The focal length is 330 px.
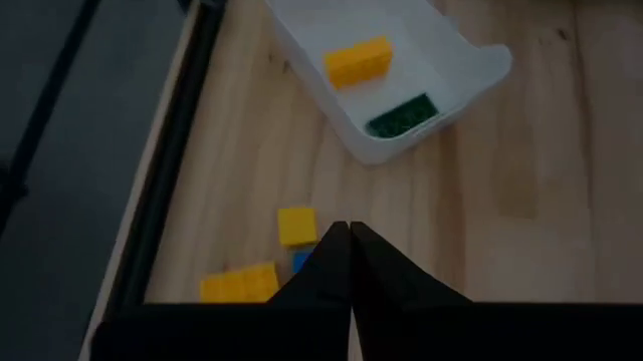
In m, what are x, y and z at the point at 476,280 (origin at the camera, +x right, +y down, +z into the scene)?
(0.129, 0.081, 0.272)

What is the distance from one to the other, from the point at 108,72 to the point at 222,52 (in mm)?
1232

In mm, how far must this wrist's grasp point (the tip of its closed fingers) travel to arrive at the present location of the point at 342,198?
187

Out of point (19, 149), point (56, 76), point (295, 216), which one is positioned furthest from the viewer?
point (56, 76)

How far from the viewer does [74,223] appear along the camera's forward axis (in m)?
1.062

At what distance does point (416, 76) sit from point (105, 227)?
3.651ft

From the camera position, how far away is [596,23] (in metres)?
0.333

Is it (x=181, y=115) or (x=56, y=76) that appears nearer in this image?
(x=181, y=115)

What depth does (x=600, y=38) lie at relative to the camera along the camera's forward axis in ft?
1.077

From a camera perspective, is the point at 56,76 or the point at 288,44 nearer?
the point at 288,44

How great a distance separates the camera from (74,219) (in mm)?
1065

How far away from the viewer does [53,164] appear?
1.144 m

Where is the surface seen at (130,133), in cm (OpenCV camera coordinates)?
(-70.3, -18.2, 117.3)

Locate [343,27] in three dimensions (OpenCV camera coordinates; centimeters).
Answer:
(2.1, -16.5, 34.2)

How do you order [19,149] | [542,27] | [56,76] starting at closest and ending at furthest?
[542,27]
[19,149]
[56,76]

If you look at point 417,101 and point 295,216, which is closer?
point 295,216

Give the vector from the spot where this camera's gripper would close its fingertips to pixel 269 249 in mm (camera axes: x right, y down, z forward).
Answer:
(-58, 38, 177)

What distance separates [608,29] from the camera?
331 mm

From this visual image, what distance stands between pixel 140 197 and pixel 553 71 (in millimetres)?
411

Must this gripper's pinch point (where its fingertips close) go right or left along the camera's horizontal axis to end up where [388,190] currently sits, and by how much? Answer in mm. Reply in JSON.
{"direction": "right", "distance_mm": 49}

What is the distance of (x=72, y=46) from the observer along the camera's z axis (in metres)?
1.338

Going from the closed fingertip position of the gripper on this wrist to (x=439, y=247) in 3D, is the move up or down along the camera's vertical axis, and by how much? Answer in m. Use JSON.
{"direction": "down", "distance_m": 0.036}

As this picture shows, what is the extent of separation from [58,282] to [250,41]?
1.108 meters

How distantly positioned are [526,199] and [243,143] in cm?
26.5

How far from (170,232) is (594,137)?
40.1 centimetres

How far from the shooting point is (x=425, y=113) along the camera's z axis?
0.953ft

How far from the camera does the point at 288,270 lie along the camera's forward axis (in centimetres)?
28.1
